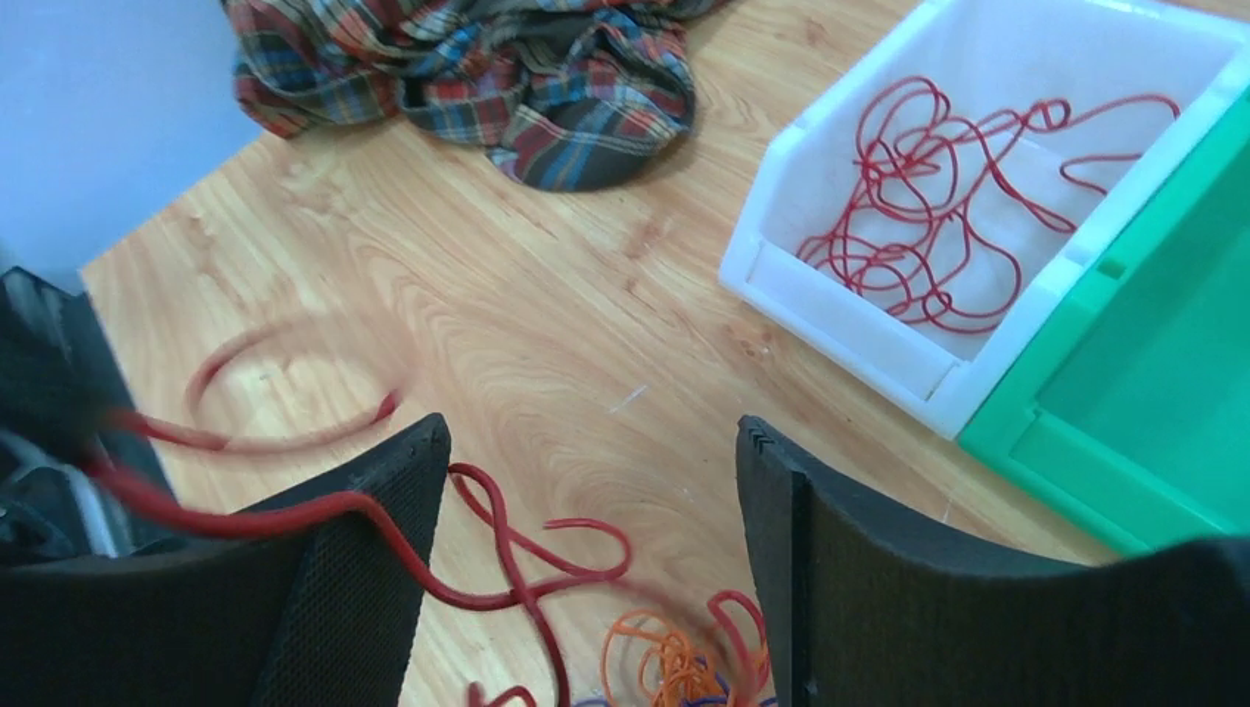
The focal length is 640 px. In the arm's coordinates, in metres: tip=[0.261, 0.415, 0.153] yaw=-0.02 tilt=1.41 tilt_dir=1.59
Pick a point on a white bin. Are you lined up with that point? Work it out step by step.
White bin: at (1008, 52)
Where the gripper would land if lowered vertically: (681, 563)
Offset right in the image: about 0.171 m
Offset up in the image: about 0.208 m
Image right, in the arm's axes = (cos(yaw), sin(yaw)) = (cos(-0.02), sin(-0.02)) = (1.000, -0.020)
Image up, in the arm's axes = (-sin(yaw), cos(yaw)) = (0.020, 1.000)
Move = offset right * image right + offset up * image up = 0.171 * (1.000, -0.020) + 0.208 * (0.020, 1.000) = (0.175, 0.205) m
Goal = tip + move = (0.261, 0.415) + (0.175, 0.205) = (0.436, 0.620) m
Length of the move = sqrt(0.175^2 + 0.205^2) = 0.270 m
Lined up (within 0.02 m)? 0.270 >= 0.02, so no
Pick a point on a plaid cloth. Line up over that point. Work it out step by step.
Plaid cloth: at (540, 80)
Where the gripper would land if lowered vertically: (681, 563)
Offset right in the image: about -0.070 m
Offset up in the image: about 0.285 m
Image right, in the arm's axes = (cos(yaw), sin(yaw)) = (cos(-0.02), sin(-0.02)) = (1.000, -0.020)
Image up, in the arm's axes = (-sin(yaw), cos(yaw)) = (0.020, 1.000)
Move = offset right * image right + offset up * image up = -0.070 * (1.000, -0.020) + 0.285 * (0.020, 1.000) = (-0.064, 0.286) m
Goal = tip + move = (0.261, 0.415) + (-0.064, 0.286) = (0.197, 0.701) m
Length of the move = sqrt((-0.064)^2 + 0.286^2) = 0.293 m
Lined up to begin with (within 0.02 m)? 0.293 >= 0.02, so no
